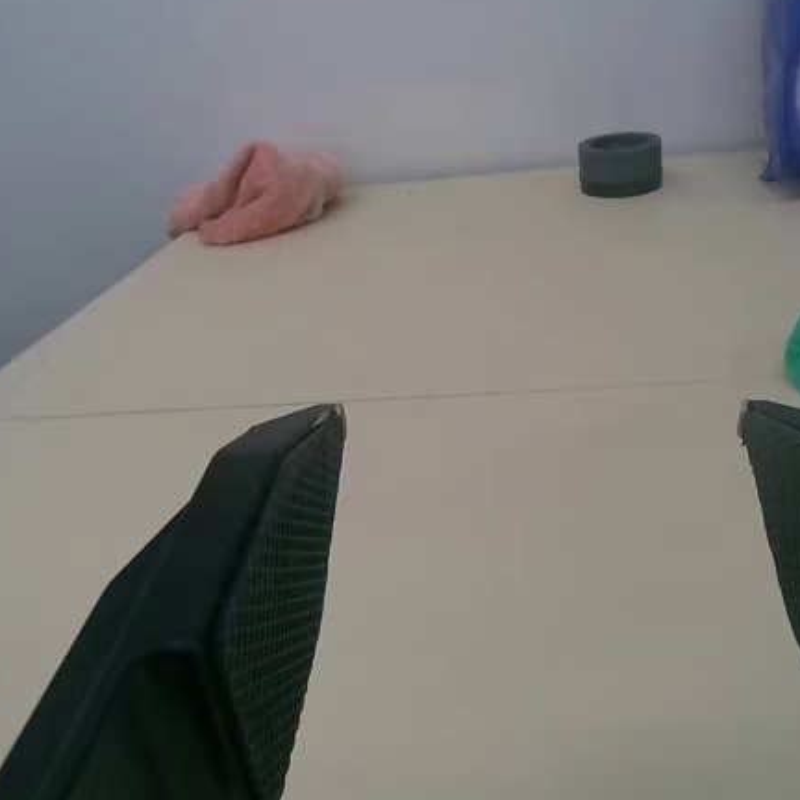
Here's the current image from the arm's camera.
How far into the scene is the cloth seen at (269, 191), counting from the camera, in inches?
Approximately 22.3 inches.
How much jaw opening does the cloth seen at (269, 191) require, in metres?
That'd be about 0.070 metres.
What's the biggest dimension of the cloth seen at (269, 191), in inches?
It comes to about 6.1 inches.
